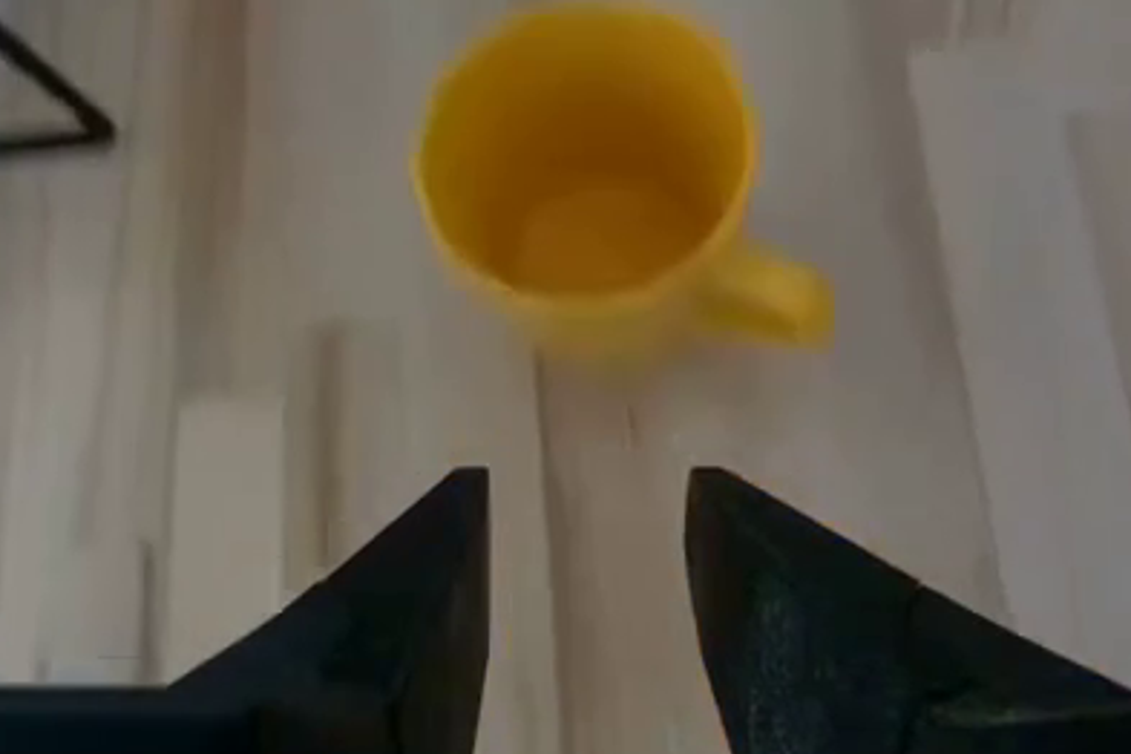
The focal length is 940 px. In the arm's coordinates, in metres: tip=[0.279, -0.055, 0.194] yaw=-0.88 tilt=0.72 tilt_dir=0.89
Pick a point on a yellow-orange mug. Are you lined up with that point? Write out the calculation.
Yellow-orange mug: pixel (585, 159)
Going straight down, the gripper lands at: (666, 634)
Error right in the picture ≈ -0.016 m
Error up in the picture ≈ 0.147 m
Picture right, in the arm's axes = (cos(yaw), sin(yaw)) = (cos(-0.88), sin(-0.88)) = (0.637, -0.771)
Picture up, in the arm's axes = (-sin(yaw), cos(yaw)) = (0.771, 0.637)
Move = error right × picture right + error up × picture up = -0.016 × (0.637, -0.771) + 0.147 × (0.771, 0.637) = (0.103, 0.106) m
Goal = tip + move = (0.279, -0.055) + (0.103, 0.106) = (0.382, 0.051) m
Distance to move = √(0.103² + 0.106²) = 0.148 m
Lined up (within 0.02 m)? 0.148 ≥ 0.02, so no
